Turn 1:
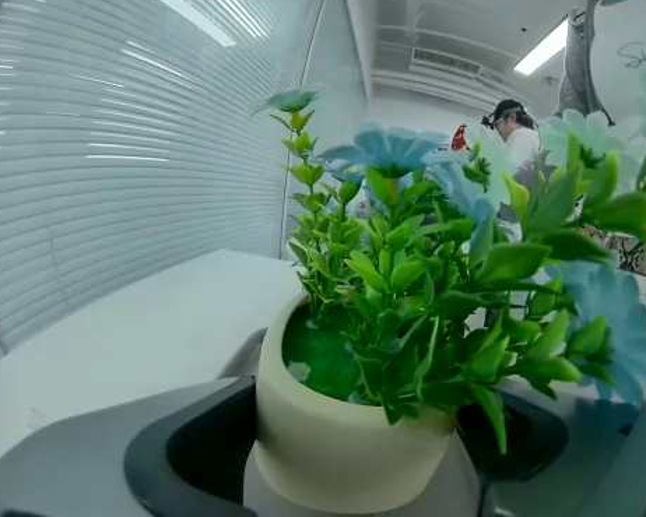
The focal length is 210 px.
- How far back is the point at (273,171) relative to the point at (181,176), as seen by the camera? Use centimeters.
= 43.0
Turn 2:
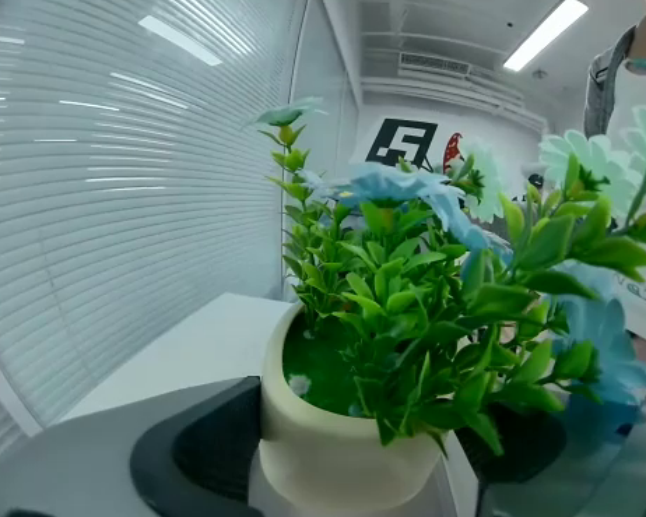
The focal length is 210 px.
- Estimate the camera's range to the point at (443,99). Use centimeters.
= 236.2
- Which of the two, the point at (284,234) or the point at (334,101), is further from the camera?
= point at (334,101)
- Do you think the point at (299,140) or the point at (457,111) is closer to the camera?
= point at (299,140)
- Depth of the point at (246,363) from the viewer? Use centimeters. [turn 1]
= 20.6
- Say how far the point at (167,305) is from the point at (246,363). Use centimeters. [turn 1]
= 20.3
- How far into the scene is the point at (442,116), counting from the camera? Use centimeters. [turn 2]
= 257.3
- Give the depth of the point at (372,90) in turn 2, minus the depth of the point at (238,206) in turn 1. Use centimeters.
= 177.3
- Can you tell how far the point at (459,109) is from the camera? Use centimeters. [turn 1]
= 247.9
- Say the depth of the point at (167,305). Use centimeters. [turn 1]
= 30.8
